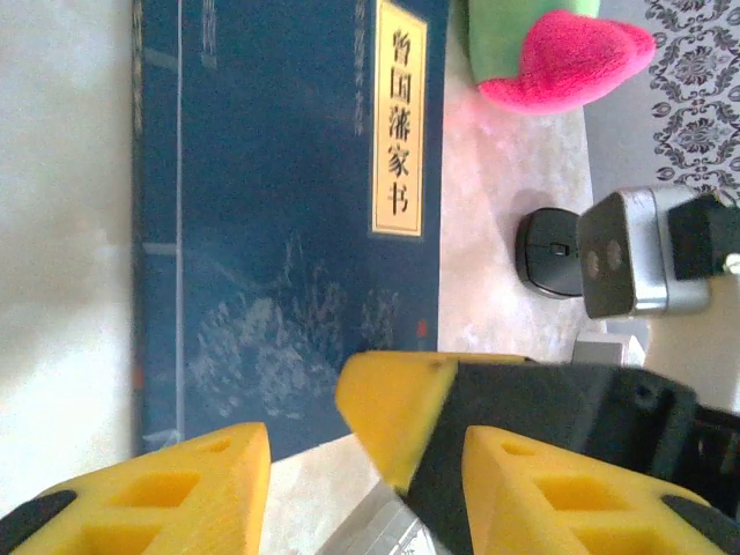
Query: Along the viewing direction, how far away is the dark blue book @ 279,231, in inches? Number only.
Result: 6
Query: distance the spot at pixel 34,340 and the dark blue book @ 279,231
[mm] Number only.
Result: 70
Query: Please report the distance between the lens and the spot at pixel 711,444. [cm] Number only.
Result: 10
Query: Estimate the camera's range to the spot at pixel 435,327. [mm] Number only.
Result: 208
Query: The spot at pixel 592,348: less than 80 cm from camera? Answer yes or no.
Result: yes
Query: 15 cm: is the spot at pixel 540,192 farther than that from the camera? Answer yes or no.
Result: yes
